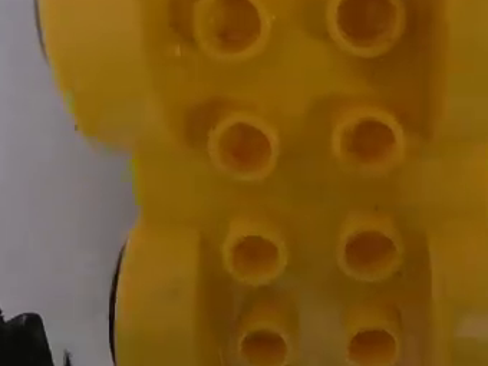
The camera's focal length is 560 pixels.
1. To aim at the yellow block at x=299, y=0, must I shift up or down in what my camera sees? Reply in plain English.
Aiming the end effector at the yellow block requires, in the camera image, a move up.
